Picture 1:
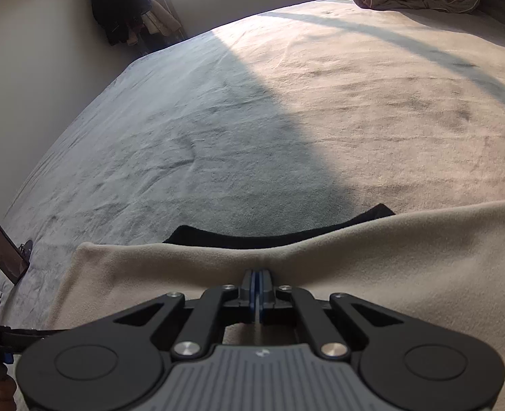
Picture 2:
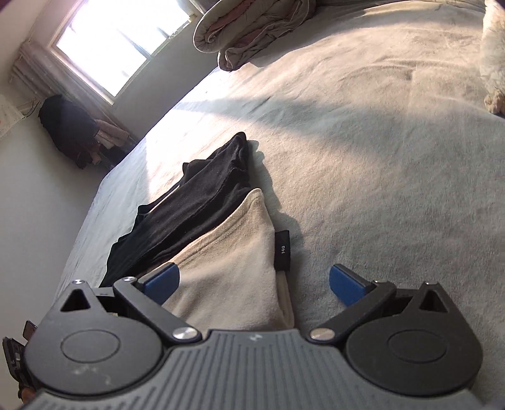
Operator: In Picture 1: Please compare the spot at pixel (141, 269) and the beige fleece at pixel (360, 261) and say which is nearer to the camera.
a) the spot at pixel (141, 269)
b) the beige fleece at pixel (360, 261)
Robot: b
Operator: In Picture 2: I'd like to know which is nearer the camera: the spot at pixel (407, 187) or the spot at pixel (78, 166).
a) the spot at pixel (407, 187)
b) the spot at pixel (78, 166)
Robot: a
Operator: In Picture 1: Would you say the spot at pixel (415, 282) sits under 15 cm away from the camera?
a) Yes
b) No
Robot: a
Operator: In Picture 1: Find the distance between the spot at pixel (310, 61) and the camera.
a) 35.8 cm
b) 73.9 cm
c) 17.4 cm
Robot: a
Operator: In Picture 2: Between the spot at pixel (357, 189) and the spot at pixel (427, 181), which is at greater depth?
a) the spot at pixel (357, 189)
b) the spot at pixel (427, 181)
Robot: a
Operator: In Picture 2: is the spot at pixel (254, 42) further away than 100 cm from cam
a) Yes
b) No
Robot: b
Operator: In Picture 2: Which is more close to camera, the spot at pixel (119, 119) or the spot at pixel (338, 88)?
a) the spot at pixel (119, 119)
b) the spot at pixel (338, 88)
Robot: b
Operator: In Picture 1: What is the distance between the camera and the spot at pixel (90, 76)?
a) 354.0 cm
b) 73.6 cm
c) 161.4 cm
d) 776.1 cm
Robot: c
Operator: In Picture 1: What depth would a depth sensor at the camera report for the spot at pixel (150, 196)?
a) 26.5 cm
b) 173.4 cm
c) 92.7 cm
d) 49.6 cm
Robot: a
